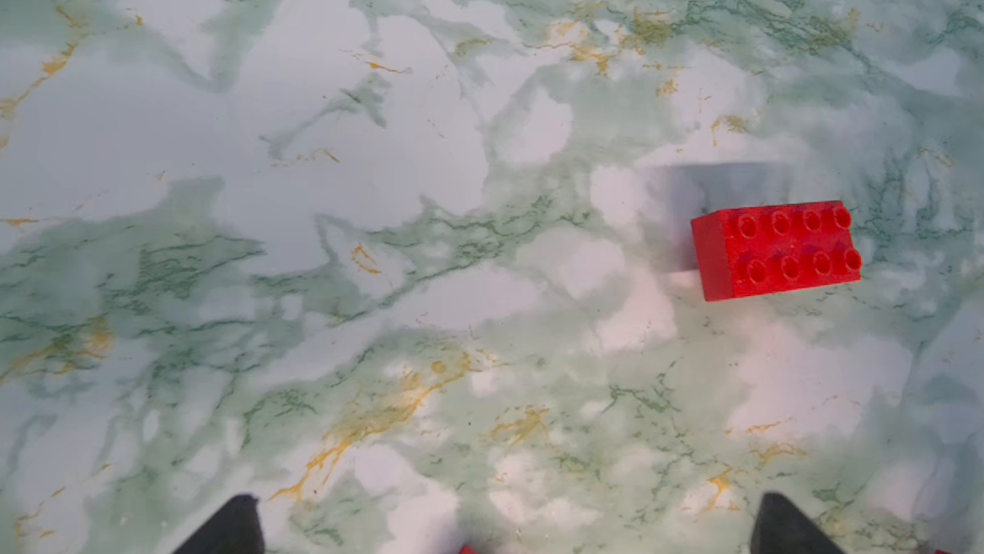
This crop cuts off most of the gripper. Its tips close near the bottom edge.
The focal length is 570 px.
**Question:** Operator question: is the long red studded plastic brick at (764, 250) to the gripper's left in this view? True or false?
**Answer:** False

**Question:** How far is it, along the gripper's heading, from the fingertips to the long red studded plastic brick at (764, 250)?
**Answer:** 124 mm

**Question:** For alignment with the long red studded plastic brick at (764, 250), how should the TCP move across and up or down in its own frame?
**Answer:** Right by 103 mm and down by 26 mm

